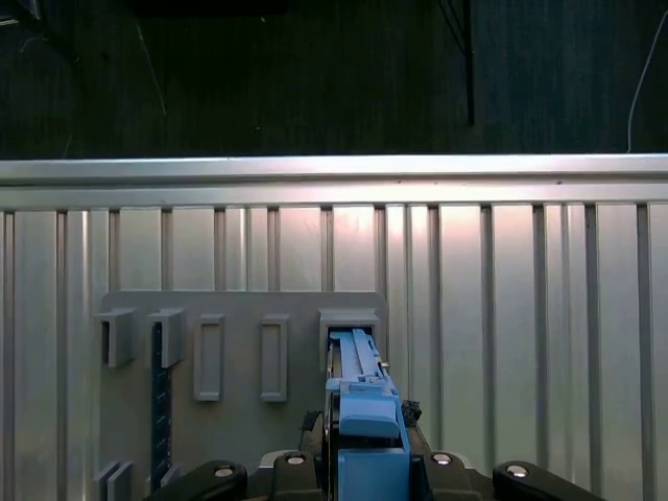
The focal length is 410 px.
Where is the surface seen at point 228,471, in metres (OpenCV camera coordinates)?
(-0.027, 0.055, 0.104)

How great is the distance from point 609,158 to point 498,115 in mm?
926

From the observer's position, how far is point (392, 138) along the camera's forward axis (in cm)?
112.8

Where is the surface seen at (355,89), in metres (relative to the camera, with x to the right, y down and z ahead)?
(0.058, -0.455, 1.130)

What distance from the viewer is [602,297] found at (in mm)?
308

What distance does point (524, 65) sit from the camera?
3.777 feet

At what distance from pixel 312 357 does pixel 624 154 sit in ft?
0.917

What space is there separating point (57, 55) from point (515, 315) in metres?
1.361

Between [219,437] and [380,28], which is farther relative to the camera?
[380,28]

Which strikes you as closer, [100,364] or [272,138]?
[100,364]

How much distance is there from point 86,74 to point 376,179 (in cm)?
118.0

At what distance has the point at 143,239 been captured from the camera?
30.5 cm

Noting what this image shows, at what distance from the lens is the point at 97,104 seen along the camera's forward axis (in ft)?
3.709

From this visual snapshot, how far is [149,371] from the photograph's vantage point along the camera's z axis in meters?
0.270

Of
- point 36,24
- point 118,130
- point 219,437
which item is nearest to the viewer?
point 219,437

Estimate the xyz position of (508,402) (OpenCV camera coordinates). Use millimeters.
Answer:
(131, 110, 307)

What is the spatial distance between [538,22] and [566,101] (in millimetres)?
240

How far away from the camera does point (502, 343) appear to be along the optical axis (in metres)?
0.308

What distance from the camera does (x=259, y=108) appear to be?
1126mm

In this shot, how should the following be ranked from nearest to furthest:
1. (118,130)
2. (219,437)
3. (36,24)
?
(219,437)
(36,24)
(118,130)

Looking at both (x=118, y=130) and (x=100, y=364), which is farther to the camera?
(x=118, y=130)

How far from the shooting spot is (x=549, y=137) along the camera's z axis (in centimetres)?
114.5

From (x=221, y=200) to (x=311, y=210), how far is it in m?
0.067
